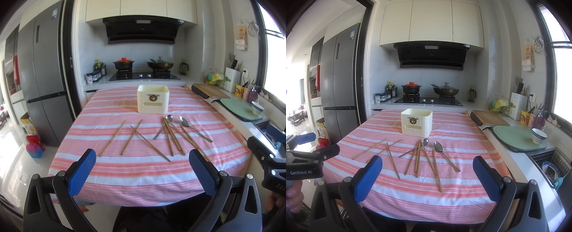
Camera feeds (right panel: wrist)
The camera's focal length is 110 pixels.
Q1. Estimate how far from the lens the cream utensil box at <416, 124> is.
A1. That's 579 millimeters.

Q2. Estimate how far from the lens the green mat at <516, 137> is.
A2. That's 451 millimeters.

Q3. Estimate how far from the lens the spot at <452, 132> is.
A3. That's 665 millimeters.

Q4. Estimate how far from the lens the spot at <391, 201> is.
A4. That's 251 millimeters.

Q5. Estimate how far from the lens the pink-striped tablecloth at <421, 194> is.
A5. That's 275 millimeters.

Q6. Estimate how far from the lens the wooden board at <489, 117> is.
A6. That's 729 millimeters.

